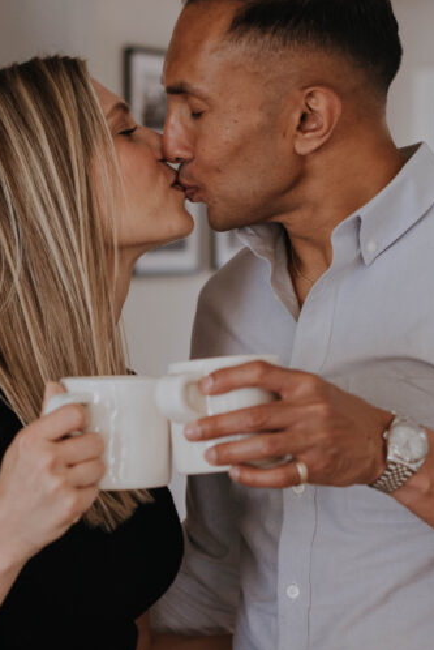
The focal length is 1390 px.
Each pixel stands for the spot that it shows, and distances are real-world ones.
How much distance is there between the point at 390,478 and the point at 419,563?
0.28 m

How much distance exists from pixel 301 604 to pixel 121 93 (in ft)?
14.2

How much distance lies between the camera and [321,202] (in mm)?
1597

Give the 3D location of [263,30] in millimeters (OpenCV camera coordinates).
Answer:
(52, -324, 1567)

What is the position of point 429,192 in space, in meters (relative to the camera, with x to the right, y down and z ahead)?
(0.23, -0.14, 1.54)

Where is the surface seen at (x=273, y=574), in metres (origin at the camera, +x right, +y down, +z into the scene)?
(0.06, 0.28, 1.51)

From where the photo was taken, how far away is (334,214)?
5.24 ft

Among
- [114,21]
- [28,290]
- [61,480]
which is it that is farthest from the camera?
[114,21]

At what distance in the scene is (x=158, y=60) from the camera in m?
5.78

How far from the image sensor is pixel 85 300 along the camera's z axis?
1.44 metres

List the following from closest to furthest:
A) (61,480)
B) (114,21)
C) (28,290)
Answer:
(61,480), (28,290), (114,21)

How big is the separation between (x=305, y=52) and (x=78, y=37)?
3.40m

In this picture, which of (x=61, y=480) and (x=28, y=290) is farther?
(x=28, y=290)

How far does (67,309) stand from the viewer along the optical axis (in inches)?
56.4

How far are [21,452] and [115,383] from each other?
0.10 m

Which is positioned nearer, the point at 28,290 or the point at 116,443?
the point at 116,443

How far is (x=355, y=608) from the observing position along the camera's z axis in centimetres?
144

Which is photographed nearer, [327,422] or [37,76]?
[327,422]

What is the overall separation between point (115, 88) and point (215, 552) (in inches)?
158

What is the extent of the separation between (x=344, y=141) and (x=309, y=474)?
21.8 inches

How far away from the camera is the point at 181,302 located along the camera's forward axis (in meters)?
5.98

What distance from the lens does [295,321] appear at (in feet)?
5.33

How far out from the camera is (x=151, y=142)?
5.18ft
